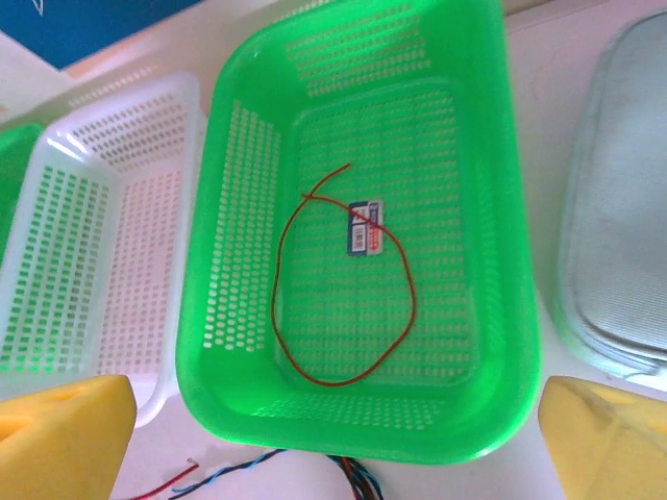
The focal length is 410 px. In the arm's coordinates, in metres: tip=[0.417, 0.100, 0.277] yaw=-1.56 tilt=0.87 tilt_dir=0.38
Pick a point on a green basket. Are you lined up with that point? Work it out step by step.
Green basket: pixel (224, 313)
Going straight down, the gripper lands at: (463, 393)
Gap right in the picture ≈ -0.192 m
Gap up in the picture ≈ 0.065 m
Picture right, in the arm's axes = (cos(yaw), sin(yaw)) = (cos(-1.56), sin(-1.56)) = (0.011, -1.000)
Picture up, in the arm's axes = (-sin(yaw), cos(yaw)) = (1.000, 0.011)
Move = gap right × picture right + gap up × picture up = -0.192 × (0.011, -1.000) + 0.065 × (1.000, 0.011) = (0.063, 0.193) m
Target = tip + move = (0.417, 0.100) + (0.063, 0.193) = (0.480, 0.293) m
Distance to move = √(0.063² + 0.193²) = 0.203 m
Lined up (within 0.02 m)? 0.203 ≥ 0.02, so no
